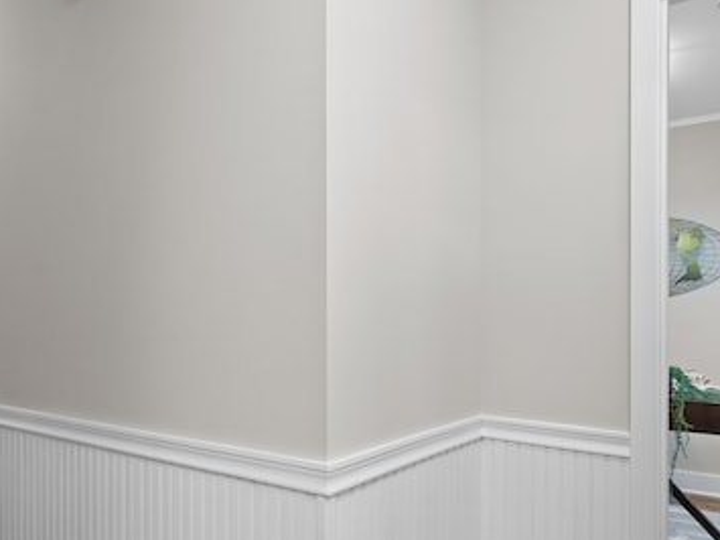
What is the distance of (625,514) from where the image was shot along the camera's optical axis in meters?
1.65

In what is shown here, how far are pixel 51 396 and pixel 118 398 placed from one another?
37cm

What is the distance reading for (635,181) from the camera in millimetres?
1678

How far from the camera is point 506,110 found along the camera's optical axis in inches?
78.1

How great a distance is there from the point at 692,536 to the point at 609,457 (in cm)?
194

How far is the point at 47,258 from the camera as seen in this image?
6.95 feet

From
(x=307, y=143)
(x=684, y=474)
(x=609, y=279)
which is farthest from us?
(x=684, y=474)

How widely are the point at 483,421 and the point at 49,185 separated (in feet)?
5.30

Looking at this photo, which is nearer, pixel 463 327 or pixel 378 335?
pixel 378 335

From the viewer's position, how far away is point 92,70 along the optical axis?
201 cm

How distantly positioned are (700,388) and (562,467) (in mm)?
1478

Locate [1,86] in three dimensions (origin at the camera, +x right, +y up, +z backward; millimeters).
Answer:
(-1266, 641, -2346)

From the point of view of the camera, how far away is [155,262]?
177 cm

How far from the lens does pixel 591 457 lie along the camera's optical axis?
1723 millimetres

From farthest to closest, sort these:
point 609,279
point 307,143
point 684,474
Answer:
point 684,474 > point 609,279 > point 307,143

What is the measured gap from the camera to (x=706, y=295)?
3.95 m

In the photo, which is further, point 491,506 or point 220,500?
point 491,506

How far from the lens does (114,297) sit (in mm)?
1872

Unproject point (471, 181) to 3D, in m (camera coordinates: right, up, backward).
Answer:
(0.36, 0.27, -1.97)

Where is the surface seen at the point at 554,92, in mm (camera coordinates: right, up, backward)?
(592, 529, -1876)

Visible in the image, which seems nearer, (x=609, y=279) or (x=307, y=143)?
(x=307, y=143)

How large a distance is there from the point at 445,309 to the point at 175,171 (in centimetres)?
84

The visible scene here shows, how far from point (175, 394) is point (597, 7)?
5.30 feet
